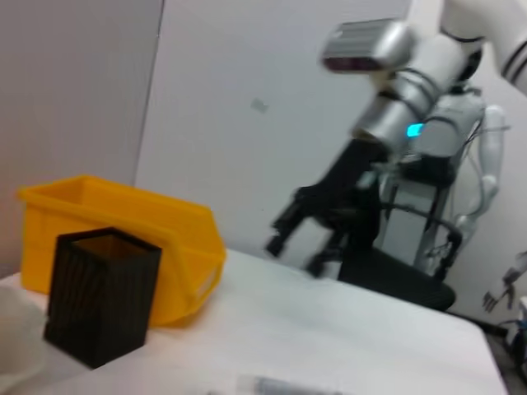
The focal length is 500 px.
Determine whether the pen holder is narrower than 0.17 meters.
Yes.
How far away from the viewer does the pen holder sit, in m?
0.447 meters.
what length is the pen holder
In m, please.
0.140 meters.
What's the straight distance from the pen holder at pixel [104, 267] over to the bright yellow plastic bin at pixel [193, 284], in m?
0.124 meters.
